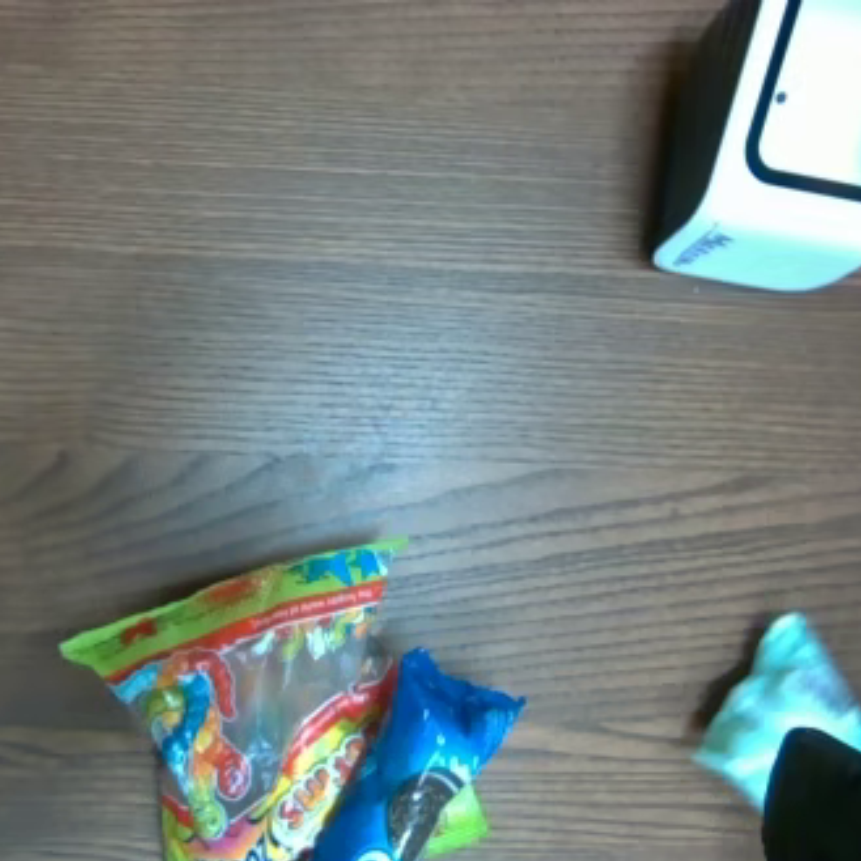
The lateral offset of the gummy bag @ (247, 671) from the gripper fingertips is 0.023 m left.
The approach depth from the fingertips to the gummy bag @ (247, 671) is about 0.191 m.
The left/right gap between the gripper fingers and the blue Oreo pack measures 0.058 m right.
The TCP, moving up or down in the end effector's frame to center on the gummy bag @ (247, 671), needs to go 0.141 m down.
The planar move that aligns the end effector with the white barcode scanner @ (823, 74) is 0.207 m right and 0.068 m up.
